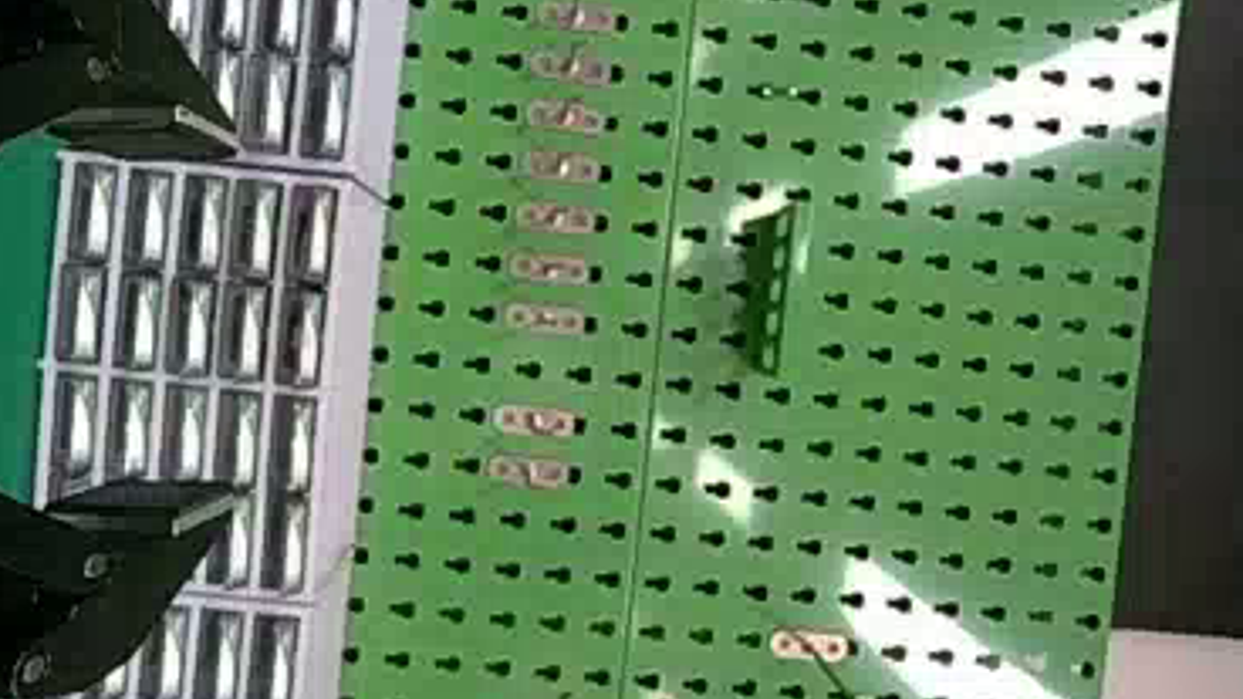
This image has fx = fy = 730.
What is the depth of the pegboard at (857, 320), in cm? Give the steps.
Real size ≈ 76.3 cm
Opposite edges: (387, 278), (1140, 346)
Size in the image = sqrt((1140 - 387)^2 + (346 - 278)^2) = 756 px
Depth = focal length * real size / size in the image = 730 * 76.3 / 756 = 73.7 cm
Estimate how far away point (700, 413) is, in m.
0.725
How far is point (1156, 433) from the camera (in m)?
0.824
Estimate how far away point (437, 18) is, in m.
0.713
